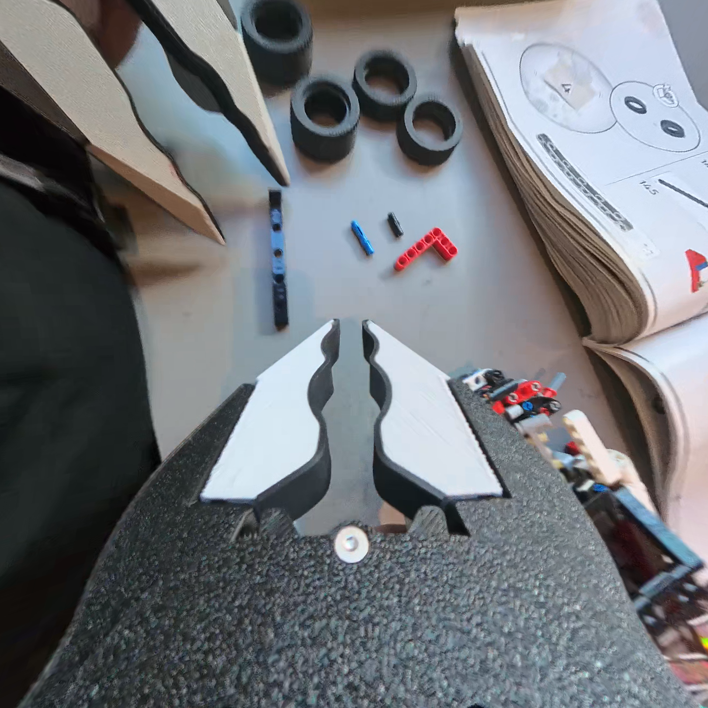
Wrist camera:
Check whether the distance from the camera to point (447, 389) exceeds 20 cm. Answer yes or no. -> No.
what's the real distance point (120, 507) to point (369, 249) -> 19.7 cm.
What is the Euclidean distance between point (447, 389) and point (166, 187)? -> 15.2 cm.
depth from camera for point (532, 361) -> 20.6 cm.
Estimate depth: point (369, 249). -> 19.2 cm.
Tell me how far into the scene point (120, 507) sits, measured from the camera. -> 14.8 cm.
